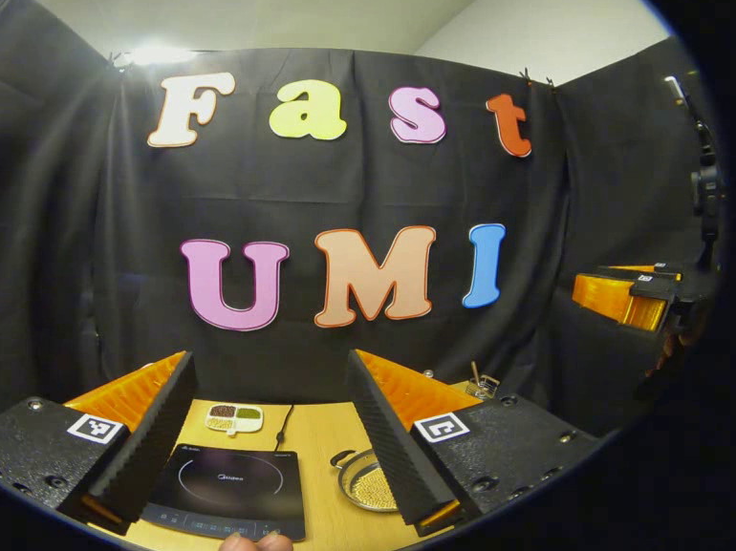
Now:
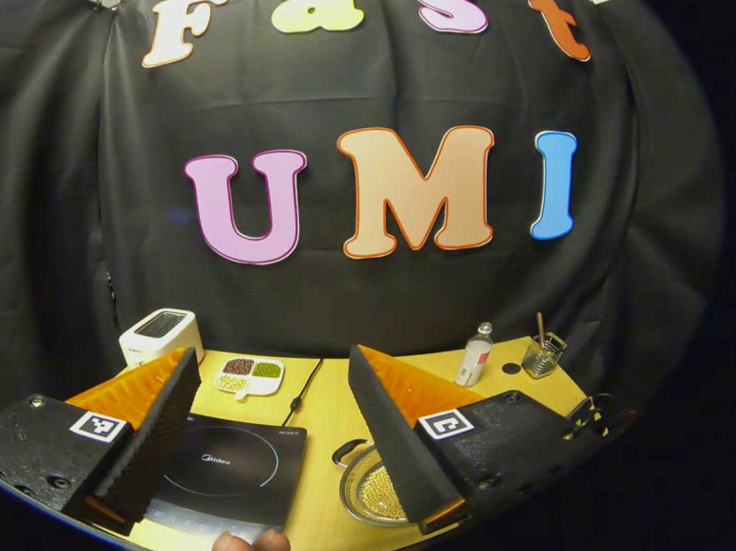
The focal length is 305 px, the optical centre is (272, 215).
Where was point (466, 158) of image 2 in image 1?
[413, 252]
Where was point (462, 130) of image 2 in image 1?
[411, 230]
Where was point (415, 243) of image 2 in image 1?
[370, 316]
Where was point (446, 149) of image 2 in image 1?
[398, 245]
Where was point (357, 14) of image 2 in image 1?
[341, 125]
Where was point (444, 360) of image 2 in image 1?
hidden
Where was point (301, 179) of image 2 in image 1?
[283, 266]
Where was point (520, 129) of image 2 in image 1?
[458, 225]
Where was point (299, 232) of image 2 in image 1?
[278, 307]
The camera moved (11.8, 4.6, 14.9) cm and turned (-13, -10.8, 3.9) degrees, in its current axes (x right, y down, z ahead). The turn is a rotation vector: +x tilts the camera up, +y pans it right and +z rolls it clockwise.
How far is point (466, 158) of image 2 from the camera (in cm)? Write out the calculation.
Same point in image 1: (413, 252)
Lens distortion: too large to triangulate
Estimated depth: about 52.3 cm
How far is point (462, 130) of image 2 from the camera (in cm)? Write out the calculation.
Same point in image 1: (411, 230)
Lens distortion: too large to triangulate
Estimated depth: about 51.7 cm
